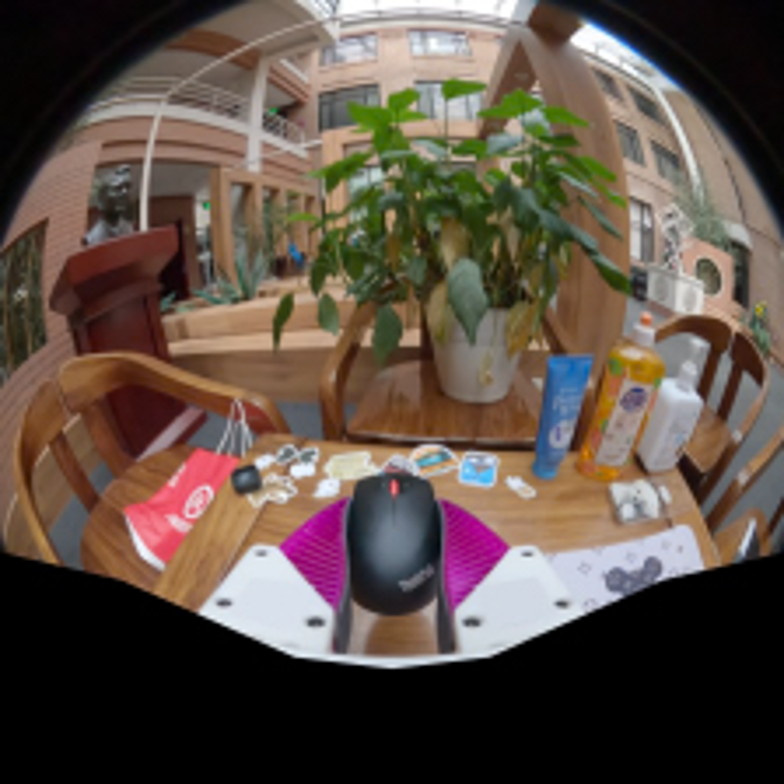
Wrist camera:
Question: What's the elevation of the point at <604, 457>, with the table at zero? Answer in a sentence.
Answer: It's 3.8 centimetres up.

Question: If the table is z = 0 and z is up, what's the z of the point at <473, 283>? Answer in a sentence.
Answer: It's 19.2 centimetres up.

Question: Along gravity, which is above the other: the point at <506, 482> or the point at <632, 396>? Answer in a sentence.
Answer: It's the point at <632, 396>.

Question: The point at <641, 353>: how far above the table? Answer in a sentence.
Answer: Its height is 17.9 centimetres.

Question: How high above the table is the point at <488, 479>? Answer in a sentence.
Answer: It's 0.0 centimetres up.

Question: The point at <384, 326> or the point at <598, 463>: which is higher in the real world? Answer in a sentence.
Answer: The point at <384, 326> is higher.

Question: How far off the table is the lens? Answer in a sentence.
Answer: It's 27.2 centimetres up.

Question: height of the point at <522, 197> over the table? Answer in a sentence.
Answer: It's 37.7 centimetres up.

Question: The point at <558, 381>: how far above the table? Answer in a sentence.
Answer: Its height is 13.4 centimetres.

